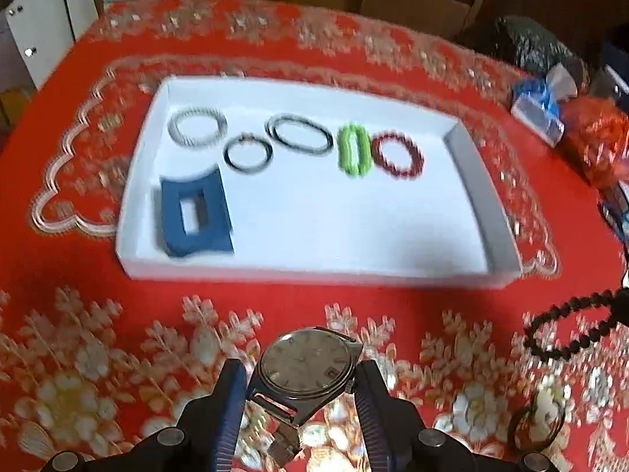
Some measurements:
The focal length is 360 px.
How wide must the gripper open to fit around the blue clip @ (214, 237), in mm? Number only.
Answer:
48
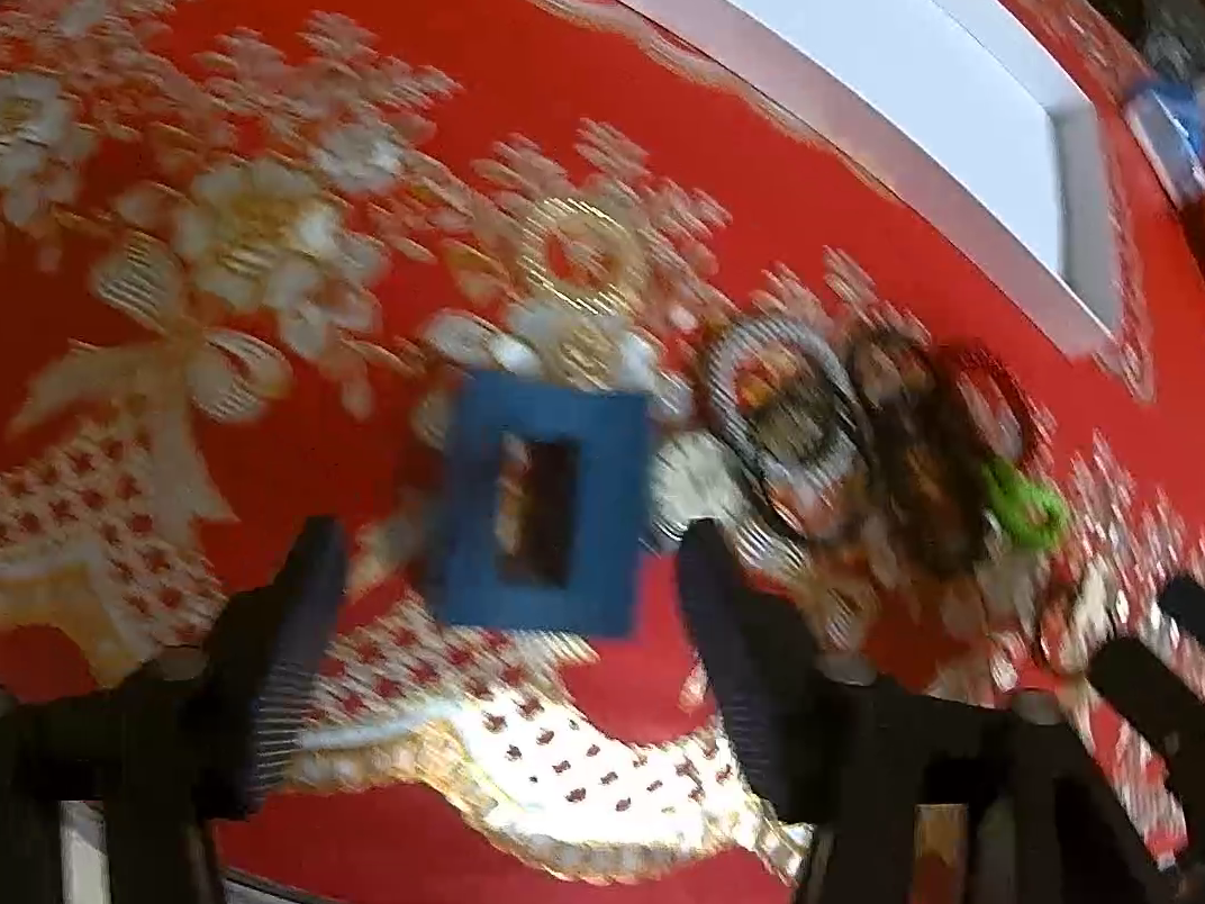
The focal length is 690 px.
How wide must the gripper open to fit around the small blue box @ (470, 595), in mm? Number only.
Answer:
50
